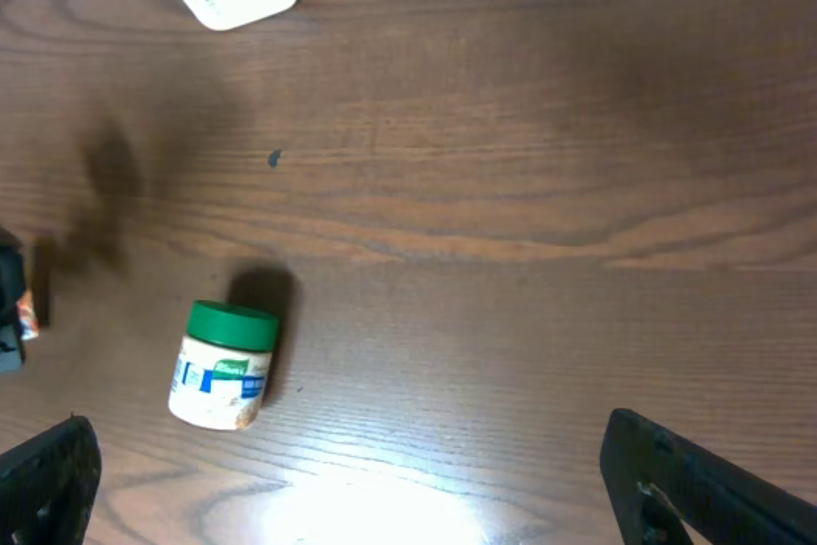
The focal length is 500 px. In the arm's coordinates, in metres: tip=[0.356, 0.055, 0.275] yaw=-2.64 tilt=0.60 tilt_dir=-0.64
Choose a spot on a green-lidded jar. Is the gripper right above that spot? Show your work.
Green-lidded jar: pixel (231, 331)
Where the gripper would land: (449, 363)
Gap right in the picture ≈ -0.145 m
Gap up in the picture ≈ 0.023 m
Picture right, in the arm's axes = (cos(yaw), sin(yaw)) = (cos(-2.64), sin(-2.64)) = (-0.877, -0.481)
Picture up, in the arm's axes = (-sin(yaw), cos(yaw)) = (0.481, -0.877)
Move = gap right × picture right + gap up × picture up = -0.145 × (-0.877, -0.481) + 0.023 × (0.481, -0.877) = (0.138, 0.050) m
Target = tip + move = (0.356, 0.055) + (0.138, 0.050) = (0.494, 0.105) m
Length of the move = √(0.138² + 0.050²) = 0.147 m
Lined up (within 0.02 m)? 0.147 ≥ 0.02, so no
